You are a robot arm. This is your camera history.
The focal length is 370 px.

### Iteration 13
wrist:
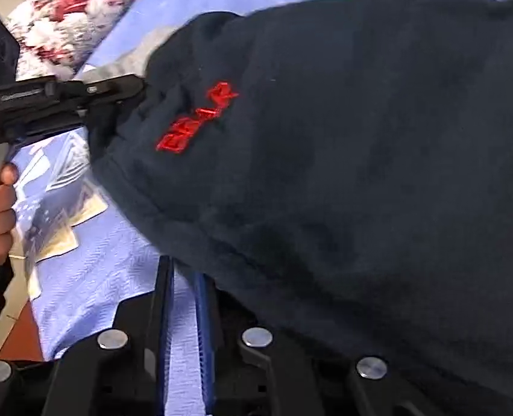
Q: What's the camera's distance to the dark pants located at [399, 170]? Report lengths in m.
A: 0.124 meters
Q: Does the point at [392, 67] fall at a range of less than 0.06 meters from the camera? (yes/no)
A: no
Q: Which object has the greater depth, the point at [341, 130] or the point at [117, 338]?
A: the point at [341, 130]

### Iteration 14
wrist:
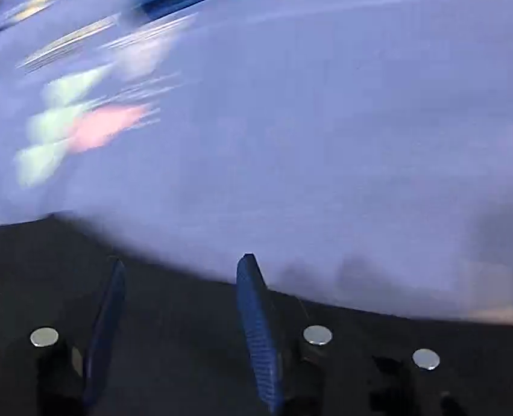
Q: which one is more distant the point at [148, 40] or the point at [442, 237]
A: the point at [148, 40]
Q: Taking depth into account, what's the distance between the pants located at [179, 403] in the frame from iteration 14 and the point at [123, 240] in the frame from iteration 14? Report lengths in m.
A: 0.126 meters
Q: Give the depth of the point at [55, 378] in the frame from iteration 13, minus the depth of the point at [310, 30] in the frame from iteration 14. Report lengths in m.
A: -0.233 meters
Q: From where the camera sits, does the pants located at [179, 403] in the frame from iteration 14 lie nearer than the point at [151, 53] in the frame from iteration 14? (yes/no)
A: yes
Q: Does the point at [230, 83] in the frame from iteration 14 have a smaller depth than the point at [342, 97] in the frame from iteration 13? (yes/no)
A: no
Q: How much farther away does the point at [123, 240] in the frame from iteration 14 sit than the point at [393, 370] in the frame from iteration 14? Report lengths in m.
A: 0.173 meters
